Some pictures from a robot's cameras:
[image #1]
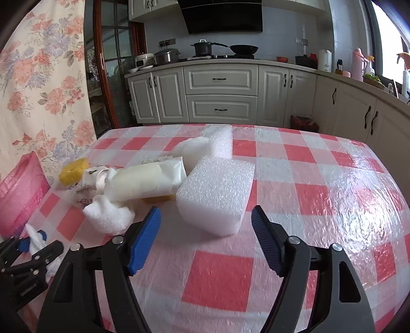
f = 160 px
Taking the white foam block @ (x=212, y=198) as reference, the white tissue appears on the left side in the photo.
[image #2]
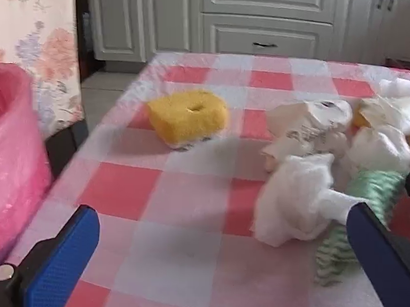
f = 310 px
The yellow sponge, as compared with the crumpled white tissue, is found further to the left in the image.
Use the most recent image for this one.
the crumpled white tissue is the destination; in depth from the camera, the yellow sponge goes closer
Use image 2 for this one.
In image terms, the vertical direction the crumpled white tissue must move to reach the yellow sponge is up.
